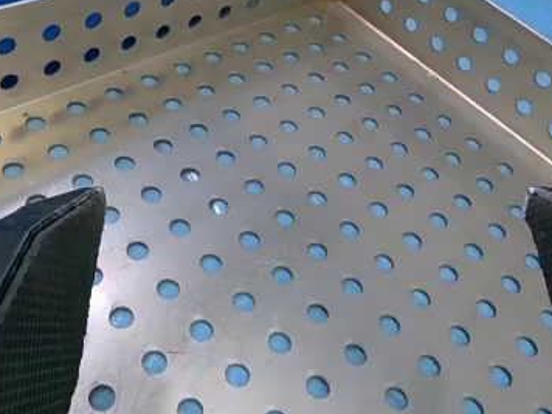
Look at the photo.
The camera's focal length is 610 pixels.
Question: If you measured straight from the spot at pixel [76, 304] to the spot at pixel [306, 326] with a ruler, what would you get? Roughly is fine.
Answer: That's roughly 10 cm.

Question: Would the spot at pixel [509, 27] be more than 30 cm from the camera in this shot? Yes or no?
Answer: no

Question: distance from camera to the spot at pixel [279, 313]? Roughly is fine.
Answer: Close to 17 cm.

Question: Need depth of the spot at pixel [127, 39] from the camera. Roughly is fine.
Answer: It's roughly 21 cm from the lens.

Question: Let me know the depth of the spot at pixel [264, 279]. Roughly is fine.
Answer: The depth is 18 cm.

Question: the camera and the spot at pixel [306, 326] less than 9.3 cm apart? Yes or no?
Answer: no

